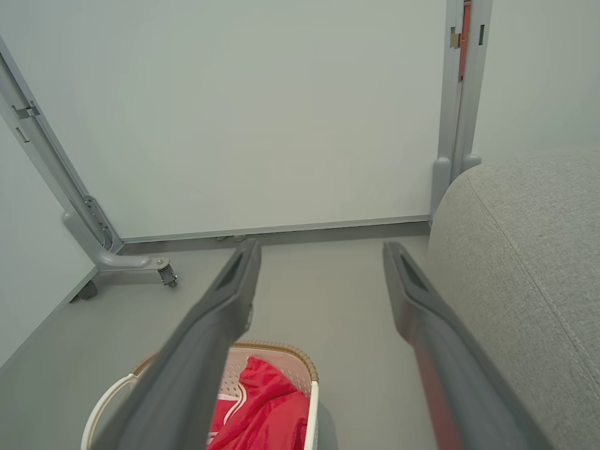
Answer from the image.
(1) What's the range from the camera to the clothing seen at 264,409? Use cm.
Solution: About 43.5 centimeters from the camera.
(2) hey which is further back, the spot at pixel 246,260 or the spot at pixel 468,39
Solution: The spot at pixel 468,39, I'd say.
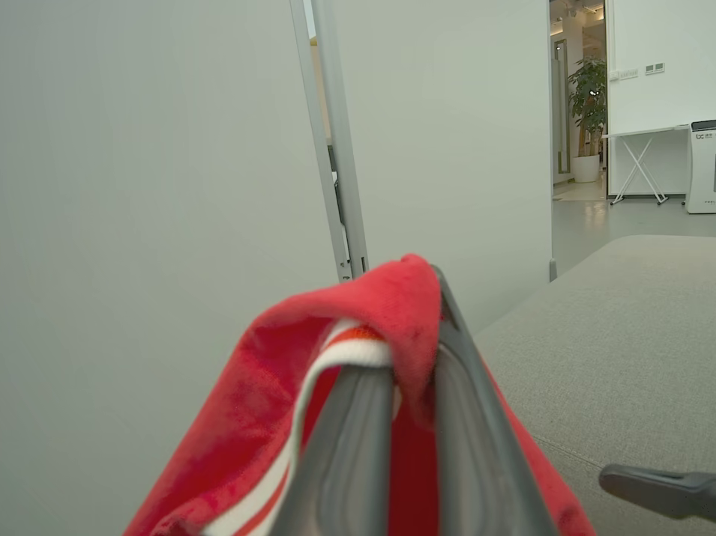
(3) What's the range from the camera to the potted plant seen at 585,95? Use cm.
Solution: About 393.2 centimeters from the camera.
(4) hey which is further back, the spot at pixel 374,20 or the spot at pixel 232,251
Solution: The spot at pixel 374,20, I'd say.
